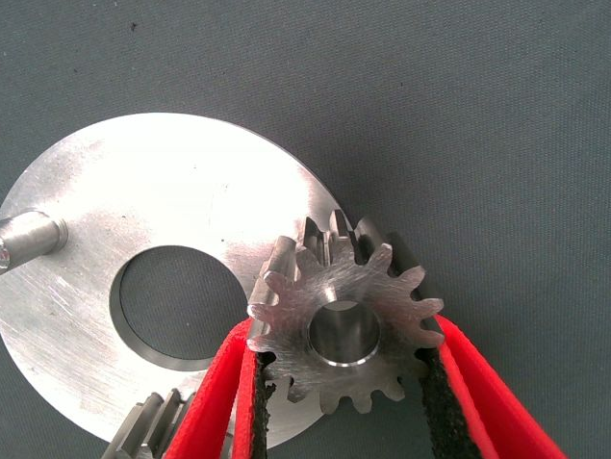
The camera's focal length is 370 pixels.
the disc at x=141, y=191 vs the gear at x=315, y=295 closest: The gear
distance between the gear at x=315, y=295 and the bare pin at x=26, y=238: 9.4 cm
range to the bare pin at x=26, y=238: 11.0 cm
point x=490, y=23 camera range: 11.4 cm
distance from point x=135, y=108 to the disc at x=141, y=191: 2.7 cm
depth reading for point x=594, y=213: 12.9 cm
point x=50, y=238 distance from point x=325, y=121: 9.7 cm
